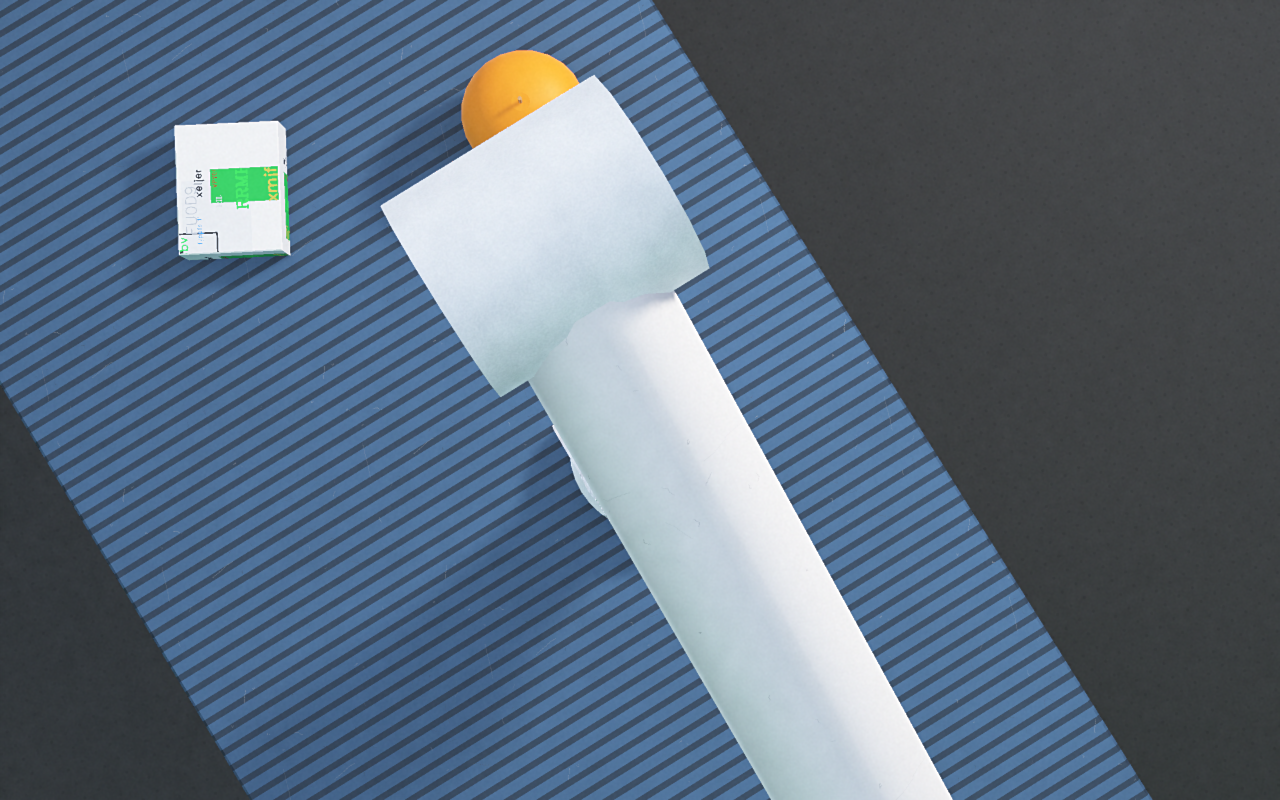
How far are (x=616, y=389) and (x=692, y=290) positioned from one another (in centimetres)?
60.3

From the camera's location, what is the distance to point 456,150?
4.045 feet

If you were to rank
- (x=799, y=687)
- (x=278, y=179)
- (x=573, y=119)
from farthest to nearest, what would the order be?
(x=278, y=179), (x=799, y=687), (x=573, y=119)

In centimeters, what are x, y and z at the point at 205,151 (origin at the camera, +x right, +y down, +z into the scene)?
(-28.9, -16.5, 120.5)

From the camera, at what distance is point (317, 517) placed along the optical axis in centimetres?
122.1

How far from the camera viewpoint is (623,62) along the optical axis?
123.6 cm

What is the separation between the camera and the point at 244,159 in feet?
3.951

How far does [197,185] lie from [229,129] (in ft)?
0.141

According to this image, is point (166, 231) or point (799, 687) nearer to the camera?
point (799, 687)

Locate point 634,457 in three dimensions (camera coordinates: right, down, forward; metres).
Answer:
(-0.002, 0.020, 0.640)

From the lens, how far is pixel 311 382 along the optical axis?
1.225m

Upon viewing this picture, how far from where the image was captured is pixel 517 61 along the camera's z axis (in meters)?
1.168

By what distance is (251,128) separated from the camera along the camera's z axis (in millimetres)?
1205

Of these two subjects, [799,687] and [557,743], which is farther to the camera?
[557,743]

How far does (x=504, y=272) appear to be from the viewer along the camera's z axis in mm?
606

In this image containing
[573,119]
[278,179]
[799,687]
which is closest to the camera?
[573,119]

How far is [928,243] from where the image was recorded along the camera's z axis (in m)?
1.890

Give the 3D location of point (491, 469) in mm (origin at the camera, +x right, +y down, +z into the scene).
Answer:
(-100, 47, 1222)

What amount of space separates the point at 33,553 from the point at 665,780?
929 mm

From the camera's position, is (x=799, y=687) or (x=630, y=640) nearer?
(x=799, y=687)

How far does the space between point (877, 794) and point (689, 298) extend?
591 millimetres

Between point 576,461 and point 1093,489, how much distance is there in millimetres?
1312

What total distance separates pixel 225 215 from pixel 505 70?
0.212m
